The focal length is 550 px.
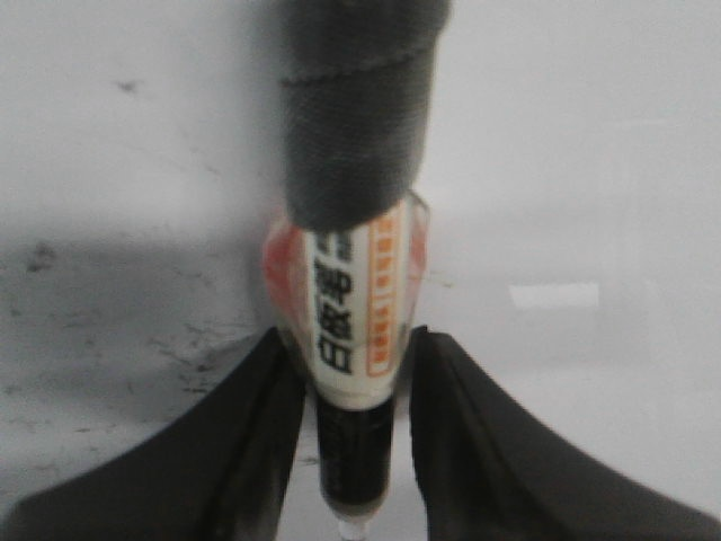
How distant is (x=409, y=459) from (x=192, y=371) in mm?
56

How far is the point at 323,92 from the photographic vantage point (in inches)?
2.72

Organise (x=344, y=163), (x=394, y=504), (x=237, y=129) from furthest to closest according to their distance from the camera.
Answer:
(x=394, y=504), (x=237, y=129), (x=344, y=163)

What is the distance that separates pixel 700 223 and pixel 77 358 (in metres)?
0.132

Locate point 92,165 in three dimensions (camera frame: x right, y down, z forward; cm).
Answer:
(-4.7, -1.4, 9.6)

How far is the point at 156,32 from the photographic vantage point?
8.5cm

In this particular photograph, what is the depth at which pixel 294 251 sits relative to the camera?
88 mm

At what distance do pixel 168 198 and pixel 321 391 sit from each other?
0.145 ft

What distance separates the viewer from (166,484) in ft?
0.220

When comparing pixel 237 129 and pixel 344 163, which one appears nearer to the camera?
pixel 344 163

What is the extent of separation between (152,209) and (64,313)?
0.110 ft

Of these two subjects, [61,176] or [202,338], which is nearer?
[61,176]

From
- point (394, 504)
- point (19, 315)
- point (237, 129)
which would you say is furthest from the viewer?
point (394, 504)

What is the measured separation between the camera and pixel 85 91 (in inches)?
3.51

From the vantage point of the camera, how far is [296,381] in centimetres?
11.1

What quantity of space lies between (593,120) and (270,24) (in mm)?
56

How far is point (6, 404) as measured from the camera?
0.129 m

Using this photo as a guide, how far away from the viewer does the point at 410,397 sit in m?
0.114

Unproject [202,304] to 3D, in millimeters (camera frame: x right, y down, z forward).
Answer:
(-33, 12, 115)

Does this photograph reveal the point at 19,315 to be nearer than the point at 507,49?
No

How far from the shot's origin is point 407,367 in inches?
4.74

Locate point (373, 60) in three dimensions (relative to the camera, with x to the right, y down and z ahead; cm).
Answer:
(0.1, -2.2, 6.6)

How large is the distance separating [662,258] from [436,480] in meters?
0.064
